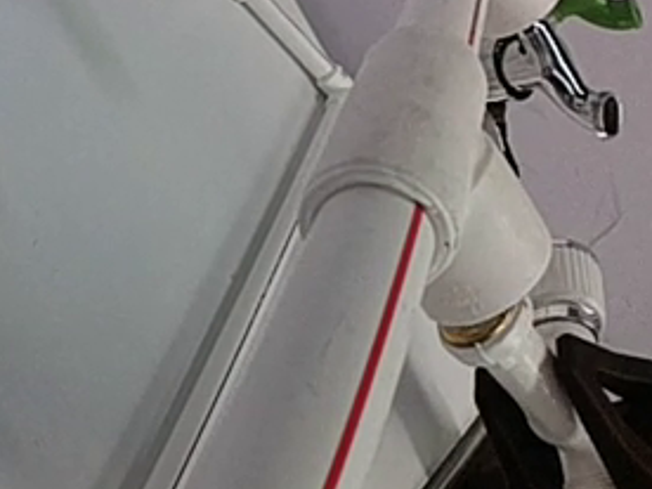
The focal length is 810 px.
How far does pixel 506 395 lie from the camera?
248mm

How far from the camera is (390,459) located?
0.76 meters

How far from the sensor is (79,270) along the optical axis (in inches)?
22.26

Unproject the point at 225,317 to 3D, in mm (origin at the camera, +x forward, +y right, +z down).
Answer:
(661, -82, 61)

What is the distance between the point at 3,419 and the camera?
0.48 m

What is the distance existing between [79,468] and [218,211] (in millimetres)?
271

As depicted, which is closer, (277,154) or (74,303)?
(74,303)

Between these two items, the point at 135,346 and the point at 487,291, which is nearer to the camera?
the point at 487,291

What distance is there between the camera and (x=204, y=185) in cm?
69.9

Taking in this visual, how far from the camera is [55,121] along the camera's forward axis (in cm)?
59.3

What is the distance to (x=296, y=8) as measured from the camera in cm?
92.5

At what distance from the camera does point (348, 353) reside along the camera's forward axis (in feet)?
0.44

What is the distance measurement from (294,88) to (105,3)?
0.24 metres

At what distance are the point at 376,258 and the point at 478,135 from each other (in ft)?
0.18

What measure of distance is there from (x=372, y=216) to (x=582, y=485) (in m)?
0.15

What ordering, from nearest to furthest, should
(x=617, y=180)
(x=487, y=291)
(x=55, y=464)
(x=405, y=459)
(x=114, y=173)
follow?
1. (x=487, y=291)
2. (x=55, y=464)
3. (x=114, y=173)
4. (x=405, y=459)
5. (x=617, y=180)

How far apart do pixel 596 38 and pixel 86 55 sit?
519 millimetres

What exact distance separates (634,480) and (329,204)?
14.5cm

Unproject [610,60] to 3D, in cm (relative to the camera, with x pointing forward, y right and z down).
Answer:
(80.6, 30.6, -18.6)

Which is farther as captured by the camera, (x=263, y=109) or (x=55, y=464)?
(x=263, y=109)

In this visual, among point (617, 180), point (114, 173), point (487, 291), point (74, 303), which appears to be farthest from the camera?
point (617, 180)

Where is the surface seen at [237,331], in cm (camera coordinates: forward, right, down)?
(64.6, -7.1, 7.1)

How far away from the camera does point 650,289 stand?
86.0 centimetres
